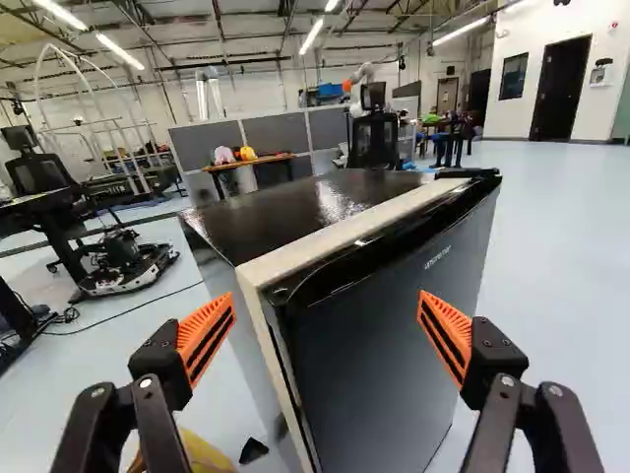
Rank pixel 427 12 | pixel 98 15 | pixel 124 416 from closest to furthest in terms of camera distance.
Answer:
pixel 124 416 < pixel 98 15 < pixel 427 12

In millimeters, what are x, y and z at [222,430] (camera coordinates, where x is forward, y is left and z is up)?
(802, 351, -634)

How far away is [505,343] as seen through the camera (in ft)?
0.395

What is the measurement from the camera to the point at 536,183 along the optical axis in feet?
9.374

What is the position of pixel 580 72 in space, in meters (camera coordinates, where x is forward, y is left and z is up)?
(4.388, -5.064, 3.443)

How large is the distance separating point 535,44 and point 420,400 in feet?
26.046

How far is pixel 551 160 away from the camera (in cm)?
387.8

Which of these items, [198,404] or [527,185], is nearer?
[198,404]

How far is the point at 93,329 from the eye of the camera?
1365 millimetres

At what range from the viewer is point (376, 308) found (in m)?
0.249

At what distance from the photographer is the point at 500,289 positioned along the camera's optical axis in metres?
1.272

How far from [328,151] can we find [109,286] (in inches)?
109.42

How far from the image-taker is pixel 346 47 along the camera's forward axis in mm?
6773

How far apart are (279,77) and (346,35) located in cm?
225.7

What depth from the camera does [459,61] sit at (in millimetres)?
7175

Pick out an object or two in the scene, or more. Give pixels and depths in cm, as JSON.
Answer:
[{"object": "fridge", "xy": [295, 208], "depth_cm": 36.6}]

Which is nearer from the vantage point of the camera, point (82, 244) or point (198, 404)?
point (198, 404)

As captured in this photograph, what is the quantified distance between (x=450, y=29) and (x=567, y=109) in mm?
4191
